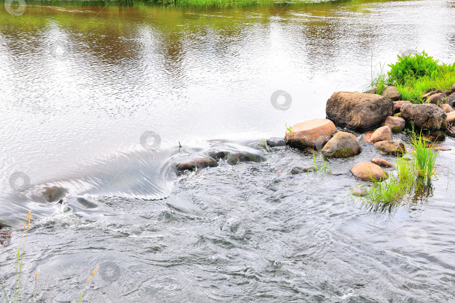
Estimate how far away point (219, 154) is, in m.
5.613
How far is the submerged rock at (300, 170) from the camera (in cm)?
518.8
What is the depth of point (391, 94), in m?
7.383
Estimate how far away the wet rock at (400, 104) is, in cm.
688.3
